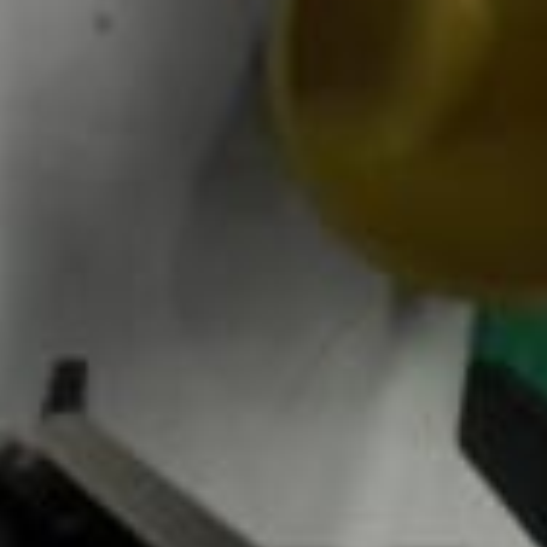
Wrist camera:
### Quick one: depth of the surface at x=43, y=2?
about 17.3 centimeters

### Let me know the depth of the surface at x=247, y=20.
about 18.2 centimeters

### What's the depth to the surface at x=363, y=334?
about 20.8 centimeters

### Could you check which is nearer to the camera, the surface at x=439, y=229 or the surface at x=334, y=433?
the surface at x=439, y=229

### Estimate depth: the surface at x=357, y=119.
about 19.1 centimeters

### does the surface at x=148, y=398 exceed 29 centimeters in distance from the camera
no

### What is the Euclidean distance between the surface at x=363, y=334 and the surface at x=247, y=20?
about 9.2 centimeters

